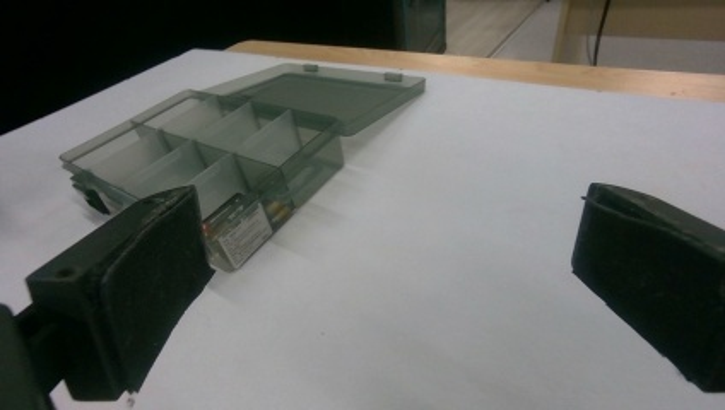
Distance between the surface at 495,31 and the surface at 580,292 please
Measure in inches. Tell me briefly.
roughly 98.7 inches
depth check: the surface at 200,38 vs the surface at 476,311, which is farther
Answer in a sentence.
The surface at 200,38, it's more distant.
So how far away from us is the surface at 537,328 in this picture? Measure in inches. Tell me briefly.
Approximately 6.8 inches.
